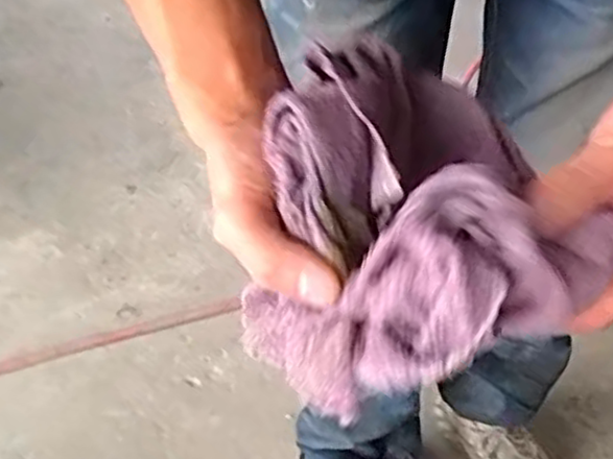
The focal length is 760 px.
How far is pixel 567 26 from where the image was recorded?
1.896 feet

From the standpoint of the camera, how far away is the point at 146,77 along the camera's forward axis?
1645 millimetres

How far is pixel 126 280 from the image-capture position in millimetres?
1254

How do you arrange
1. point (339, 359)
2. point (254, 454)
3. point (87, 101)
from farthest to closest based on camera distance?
point (87, 101) > point (254, 454) > point (339, 359)

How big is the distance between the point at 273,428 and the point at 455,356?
32.10 inches

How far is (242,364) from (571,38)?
0.675 meters

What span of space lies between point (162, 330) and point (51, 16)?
3.473 feet

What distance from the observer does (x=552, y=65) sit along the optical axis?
605 mm

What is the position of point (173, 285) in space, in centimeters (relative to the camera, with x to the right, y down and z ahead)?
(-21.4, 9.0, 123.3)

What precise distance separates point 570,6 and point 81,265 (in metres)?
0.949

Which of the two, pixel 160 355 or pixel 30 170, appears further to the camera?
pixel 30 170

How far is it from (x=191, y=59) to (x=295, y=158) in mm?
82

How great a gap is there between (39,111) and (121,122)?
0.187m

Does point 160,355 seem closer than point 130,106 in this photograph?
Yes

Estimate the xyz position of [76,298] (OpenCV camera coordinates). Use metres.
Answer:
(-0.366, 0.111, 1.225)

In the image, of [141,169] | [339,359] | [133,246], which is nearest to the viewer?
[339,359]

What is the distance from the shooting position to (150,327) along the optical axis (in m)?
1.174

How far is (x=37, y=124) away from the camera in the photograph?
62.49 inches

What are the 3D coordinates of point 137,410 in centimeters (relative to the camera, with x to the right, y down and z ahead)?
(-23.3, 25.0, 105.7)

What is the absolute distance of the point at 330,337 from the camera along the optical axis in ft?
0.965

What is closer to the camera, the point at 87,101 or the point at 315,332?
the point at 315,332

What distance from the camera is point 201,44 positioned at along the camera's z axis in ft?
1.166

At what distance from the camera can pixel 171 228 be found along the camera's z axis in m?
1.326
